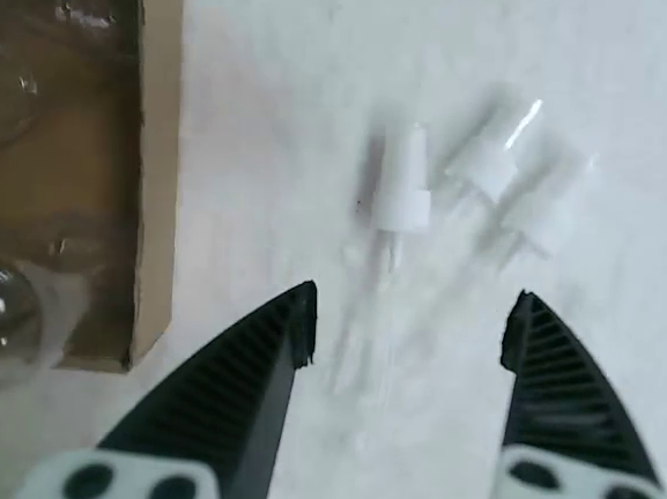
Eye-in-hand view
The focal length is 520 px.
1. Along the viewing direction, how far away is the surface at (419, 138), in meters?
0.212 meters
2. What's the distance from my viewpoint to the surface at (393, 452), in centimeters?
23.2 centimeters
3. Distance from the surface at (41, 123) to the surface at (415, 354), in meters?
0.178 meters
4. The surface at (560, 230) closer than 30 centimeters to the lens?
yep
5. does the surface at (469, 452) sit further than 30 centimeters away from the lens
nope
